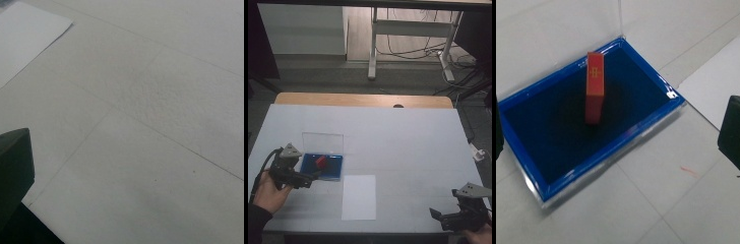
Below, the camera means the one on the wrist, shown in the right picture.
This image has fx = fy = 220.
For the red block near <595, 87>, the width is 1.1 cm.
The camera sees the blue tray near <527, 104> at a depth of 17.1 cm.
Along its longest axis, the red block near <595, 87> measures 5.1 cm.
